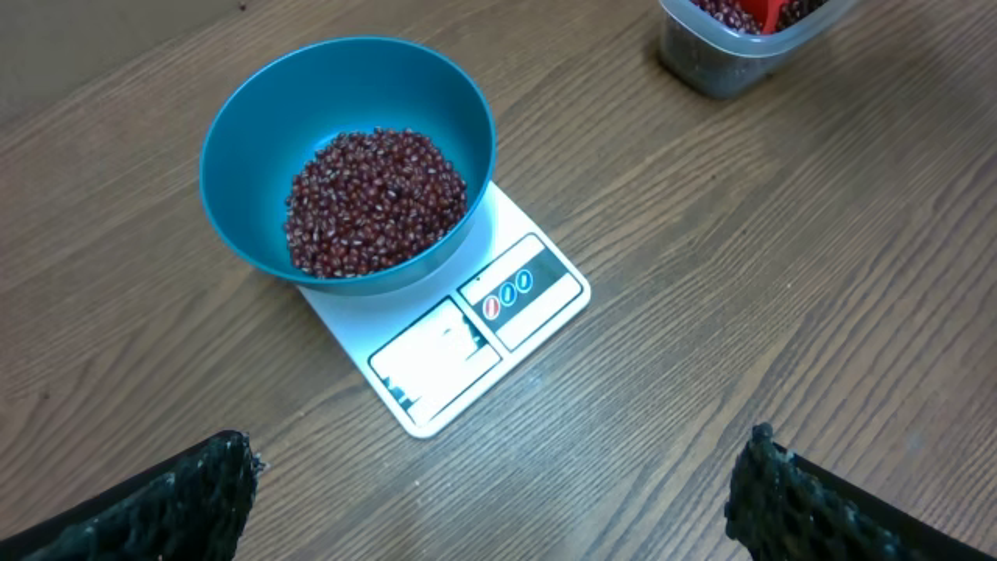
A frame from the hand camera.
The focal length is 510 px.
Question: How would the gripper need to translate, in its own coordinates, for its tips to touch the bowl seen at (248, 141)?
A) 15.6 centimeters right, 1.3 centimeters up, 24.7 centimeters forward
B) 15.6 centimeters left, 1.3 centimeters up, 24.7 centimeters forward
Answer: B

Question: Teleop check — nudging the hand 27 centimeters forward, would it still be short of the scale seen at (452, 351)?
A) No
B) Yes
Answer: A

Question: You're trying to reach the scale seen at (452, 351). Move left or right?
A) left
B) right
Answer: A

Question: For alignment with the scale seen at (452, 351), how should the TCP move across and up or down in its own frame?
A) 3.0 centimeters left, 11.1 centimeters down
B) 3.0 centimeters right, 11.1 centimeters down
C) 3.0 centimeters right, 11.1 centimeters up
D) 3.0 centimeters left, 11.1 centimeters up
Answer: A

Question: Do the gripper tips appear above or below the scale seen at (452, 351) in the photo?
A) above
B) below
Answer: B

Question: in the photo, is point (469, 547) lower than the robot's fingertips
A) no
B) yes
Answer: B

